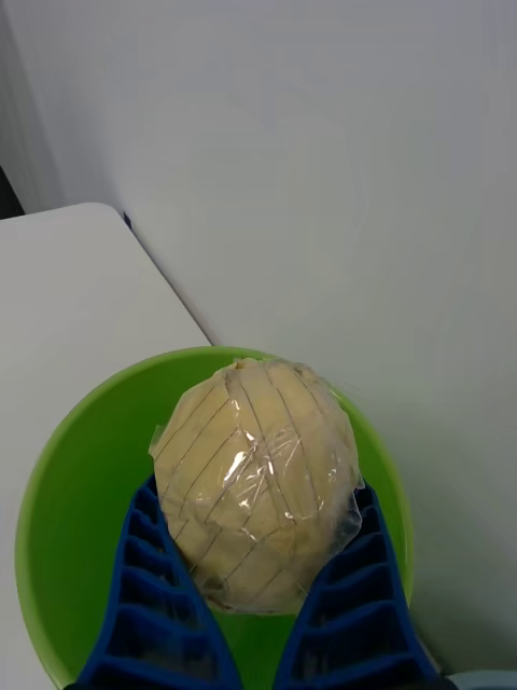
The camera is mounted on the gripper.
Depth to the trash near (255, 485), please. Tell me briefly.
Estimated at 9.5 centimetres.
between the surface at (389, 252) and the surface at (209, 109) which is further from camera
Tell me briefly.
The surface at (209, 109) lies farther out.
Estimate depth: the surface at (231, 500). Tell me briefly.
The depth is 9.6 centimetres.
